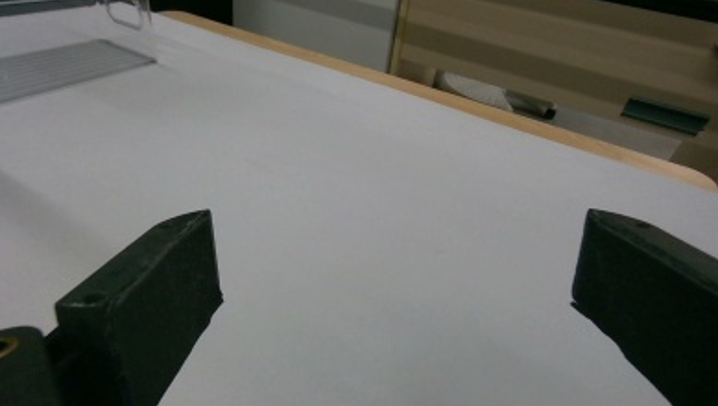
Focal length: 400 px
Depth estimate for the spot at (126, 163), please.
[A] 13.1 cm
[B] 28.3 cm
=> B
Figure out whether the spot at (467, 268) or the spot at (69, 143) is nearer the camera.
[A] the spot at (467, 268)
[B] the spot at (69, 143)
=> A
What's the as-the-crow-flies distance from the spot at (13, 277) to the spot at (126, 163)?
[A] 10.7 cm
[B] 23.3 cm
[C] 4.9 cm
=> A
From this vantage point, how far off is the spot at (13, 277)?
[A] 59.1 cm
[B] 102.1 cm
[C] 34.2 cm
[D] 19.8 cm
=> D
